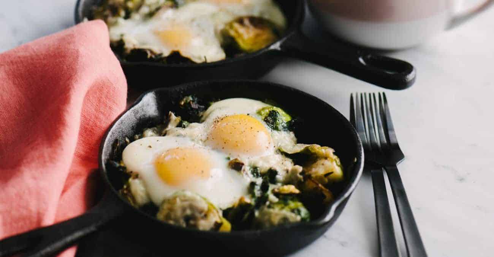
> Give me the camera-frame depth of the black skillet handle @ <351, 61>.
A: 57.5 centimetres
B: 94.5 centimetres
A
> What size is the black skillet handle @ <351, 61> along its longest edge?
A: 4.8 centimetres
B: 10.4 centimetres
B
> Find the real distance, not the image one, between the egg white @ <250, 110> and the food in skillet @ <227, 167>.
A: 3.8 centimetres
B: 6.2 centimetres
B
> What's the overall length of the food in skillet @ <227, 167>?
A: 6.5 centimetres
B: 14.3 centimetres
B
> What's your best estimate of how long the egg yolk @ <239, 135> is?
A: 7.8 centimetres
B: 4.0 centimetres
B
